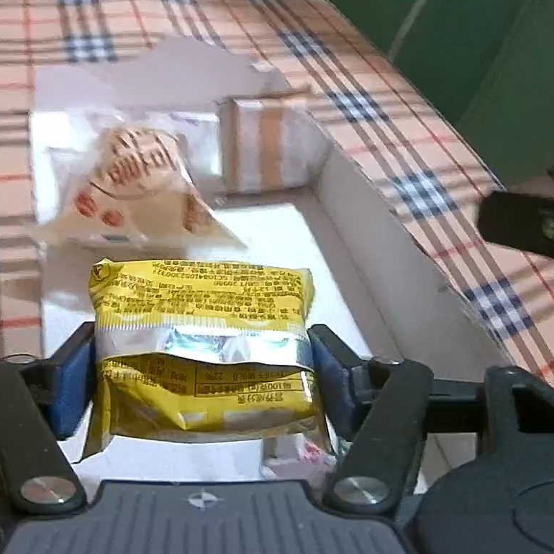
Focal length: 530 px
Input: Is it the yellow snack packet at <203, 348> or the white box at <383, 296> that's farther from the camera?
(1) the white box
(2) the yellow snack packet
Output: (1) the white box
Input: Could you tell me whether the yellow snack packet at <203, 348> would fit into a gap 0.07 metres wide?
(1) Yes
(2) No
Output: (1) Yes
